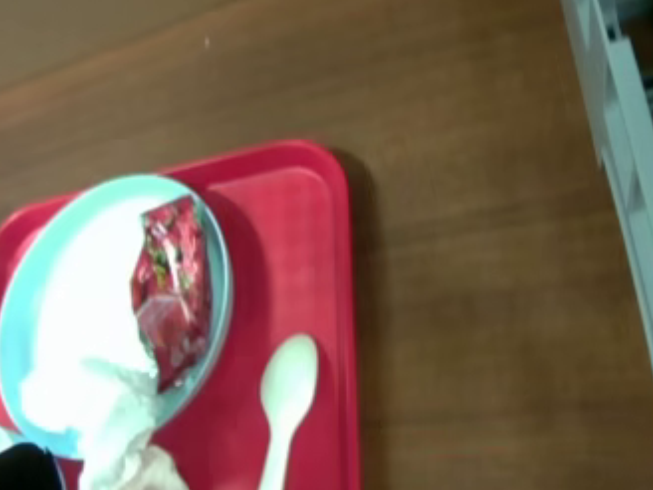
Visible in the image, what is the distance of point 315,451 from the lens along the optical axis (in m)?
0.34

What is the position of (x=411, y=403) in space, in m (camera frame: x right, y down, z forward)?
(0.044, 0.082, 0.334)

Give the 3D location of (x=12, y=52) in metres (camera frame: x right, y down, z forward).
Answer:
(-0.259, -0.159, 0.544)

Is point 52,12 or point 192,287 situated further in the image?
point 52,12

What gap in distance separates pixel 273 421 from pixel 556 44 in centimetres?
26.9

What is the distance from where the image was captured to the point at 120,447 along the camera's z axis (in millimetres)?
353

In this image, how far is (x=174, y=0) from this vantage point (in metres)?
0.50

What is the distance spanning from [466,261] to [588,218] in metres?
0.07

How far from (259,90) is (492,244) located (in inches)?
8.10

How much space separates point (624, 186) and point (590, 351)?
0.08 m

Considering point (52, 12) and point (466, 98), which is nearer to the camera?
point (466, 98)

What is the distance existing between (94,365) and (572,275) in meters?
0.29

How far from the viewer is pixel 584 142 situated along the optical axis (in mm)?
343

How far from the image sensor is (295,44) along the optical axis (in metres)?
0.46

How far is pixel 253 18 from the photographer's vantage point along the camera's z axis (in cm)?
48.4

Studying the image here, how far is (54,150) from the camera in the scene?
527mm

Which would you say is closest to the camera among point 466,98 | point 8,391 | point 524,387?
point 524,387

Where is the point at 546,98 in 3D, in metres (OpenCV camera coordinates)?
(0.126, -0.083, 0.361)

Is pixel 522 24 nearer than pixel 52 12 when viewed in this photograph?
Yes

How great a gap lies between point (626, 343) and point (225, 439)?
22.0cm

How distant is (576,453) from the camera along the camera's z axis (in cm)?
29.3

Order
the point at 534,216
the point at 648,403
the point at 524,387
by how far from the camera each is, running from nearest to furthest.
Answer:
the point at 648,403 < the point at 524,387 < the point at 534,216

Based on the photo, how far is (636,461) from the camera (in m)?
0.28
